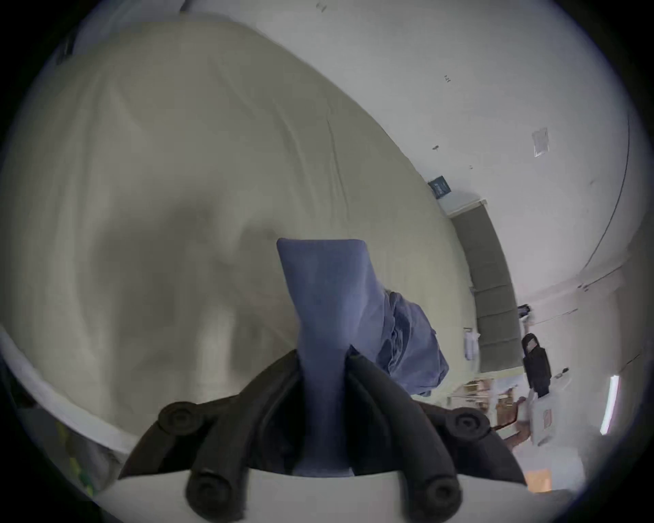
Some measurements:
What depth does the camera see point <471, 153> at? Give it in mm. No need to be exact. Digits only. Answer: 849
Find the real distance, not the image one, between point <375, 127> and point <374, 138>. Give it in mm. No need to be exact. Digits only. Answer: 181
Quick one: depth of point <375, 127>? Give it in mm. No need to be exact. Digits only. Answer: 726
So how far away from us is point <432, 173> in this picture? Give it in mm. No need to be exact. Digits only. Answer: 1057
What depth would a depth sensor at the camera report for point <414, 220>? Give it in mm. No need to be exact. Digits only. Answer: 586
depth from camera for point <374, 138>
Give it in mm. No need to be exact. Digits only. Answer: 624
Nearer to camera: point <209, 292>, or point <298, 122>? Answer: point <209, 292>
